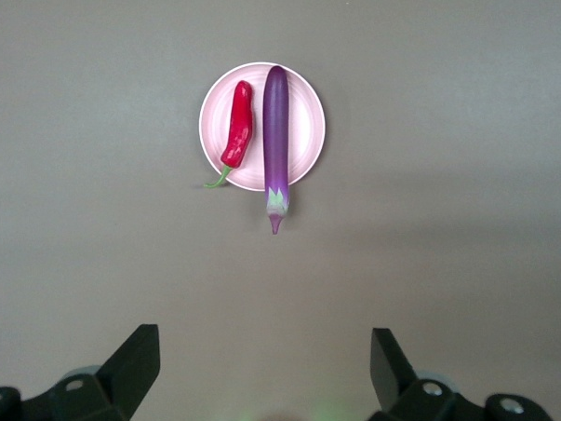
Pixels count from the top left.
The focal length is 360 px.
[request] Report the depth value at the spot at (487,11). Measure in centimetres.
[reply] Approximately 54 centimetres.
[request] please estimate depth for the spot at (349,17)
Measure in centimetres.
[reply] About 55 centimetres.
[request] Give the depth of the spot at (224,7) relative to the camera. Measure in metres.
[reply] It's about 0.56 metres away.
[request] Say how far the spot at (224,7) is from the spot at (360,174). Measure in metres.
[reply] approx 0.34 metres
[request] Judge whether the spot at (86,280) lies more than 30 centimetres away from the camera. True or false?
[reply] true
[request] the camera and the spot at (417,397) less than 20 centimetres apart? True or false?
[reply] true
